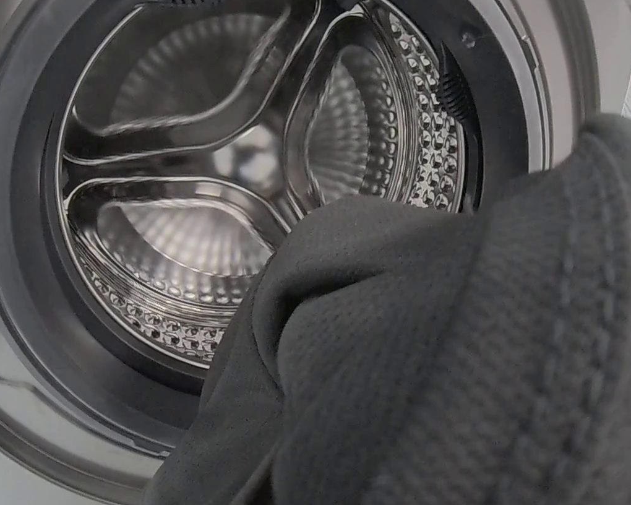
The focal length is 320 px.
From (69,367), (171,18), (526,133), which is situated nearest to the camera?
(69,367)

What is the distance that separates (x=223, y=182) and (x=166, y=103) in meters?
0.121

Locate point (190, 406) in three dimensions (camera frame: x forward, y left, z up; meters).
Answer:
(0.204, 0.086, -0.106)

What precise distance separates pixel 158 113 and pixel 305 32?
0.695ft

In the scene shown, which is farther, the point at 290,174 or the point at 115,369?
the point at 290,174

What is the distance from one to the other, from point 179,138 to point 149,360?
0.261 m

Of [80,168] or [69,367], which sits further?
[80,168]

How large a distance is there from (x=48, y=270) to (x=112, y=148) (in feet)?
0.845

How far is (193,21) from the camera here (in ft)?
1.068

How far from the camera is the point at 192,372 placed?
23.1cm

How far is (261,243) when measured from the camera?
1.499 feet

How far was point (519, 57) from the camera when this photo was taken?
14.1cm

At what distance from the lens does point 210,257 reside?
439mm

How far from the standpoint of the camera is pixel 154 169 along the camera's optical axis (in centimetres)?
36.9

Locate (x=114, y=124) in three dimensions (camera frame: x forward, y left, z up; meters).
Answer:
(0.335, 0.243, 0.148)

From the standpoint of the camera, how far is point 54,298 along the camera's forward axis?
0.146 meters

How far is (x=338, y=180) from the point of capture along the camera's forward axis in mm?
463

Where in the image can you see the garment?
[518, 402]
